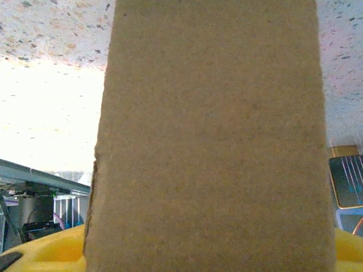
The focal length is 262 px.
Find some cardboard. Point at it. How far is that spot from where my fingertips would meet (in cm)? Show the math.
Where the fingertips would meet: at (201, 224), depth ≈ 9.3 cm
Cardboard: at (211, 136), depth ≈ 5.8 cm
Forward = object depth - fingertip depth = 5.8 - 9.3 = -3.5 cm
Right of the fingertips ≈ 0.2 cm
Down from the fingertips ≈ -3.3 cm
Straight-line distance = sqrt(forward^2 + right^2 + down^2) = sqrt((-3.5)^2 + 0.2^2 + (-3.3)^2) = 4.8 cm
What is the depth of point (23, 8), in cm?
9.4
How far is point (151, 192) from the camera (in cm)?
5.5
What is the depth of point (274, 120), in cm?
5.8
